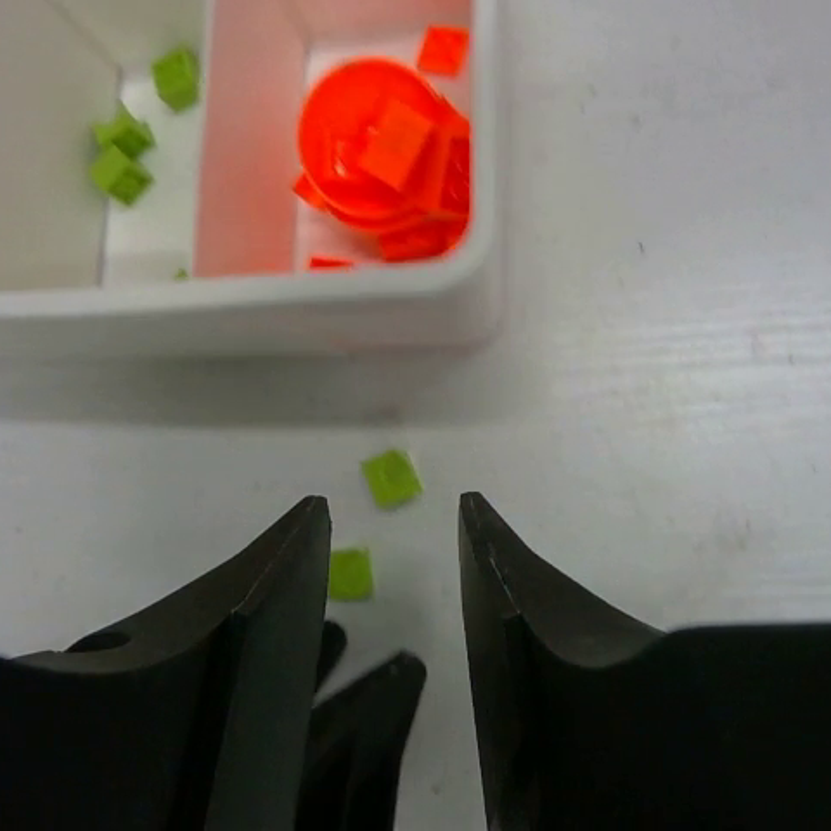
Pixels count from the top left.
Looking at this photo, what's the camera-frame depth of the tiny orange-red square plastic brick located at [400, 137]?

I'd say 20.5 cm.

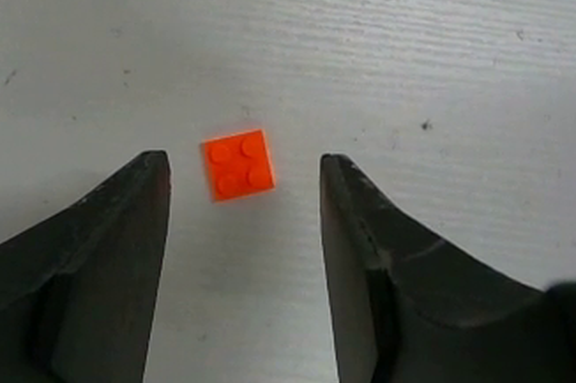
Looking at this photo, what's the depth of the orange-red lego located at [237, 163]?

I'd say 18.2 cm.

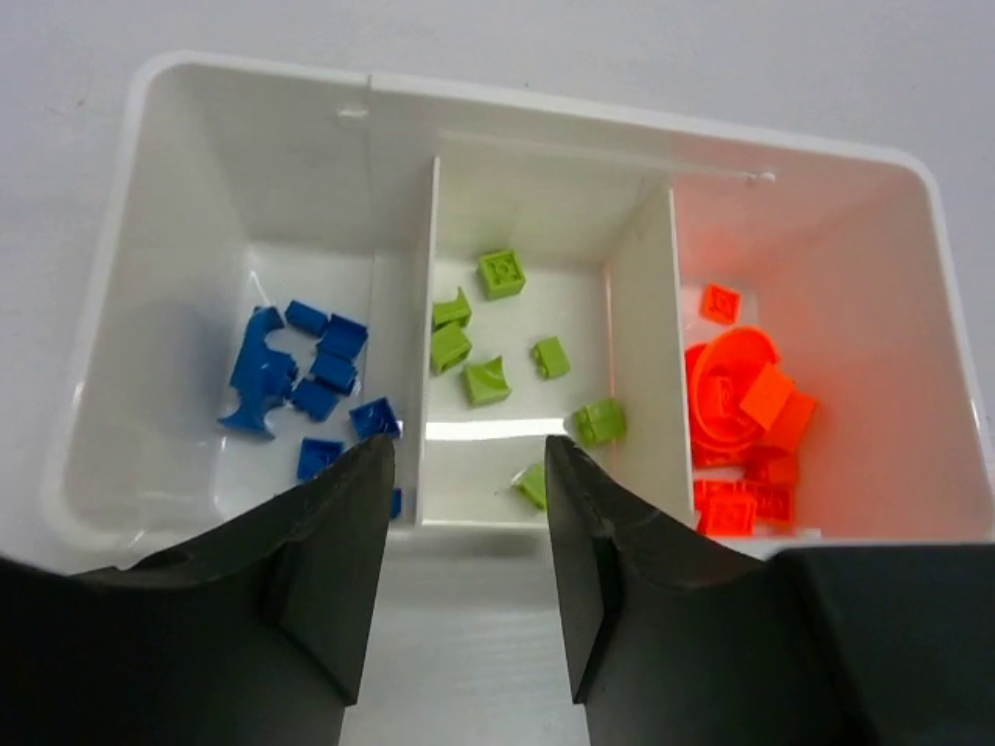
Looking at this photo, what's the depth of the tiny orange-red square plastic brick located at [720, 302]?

I'd say 28.9 cm.

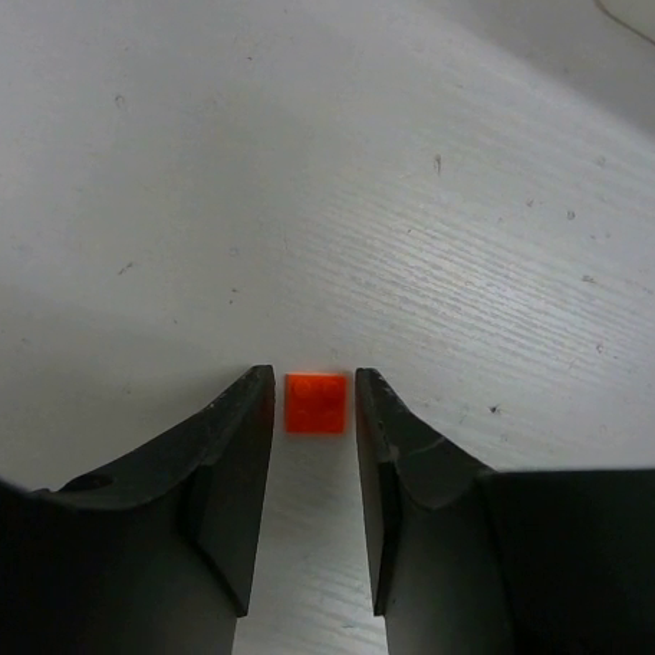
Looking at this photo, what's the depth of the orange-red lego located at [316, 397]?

I'd say 15.5 cm.

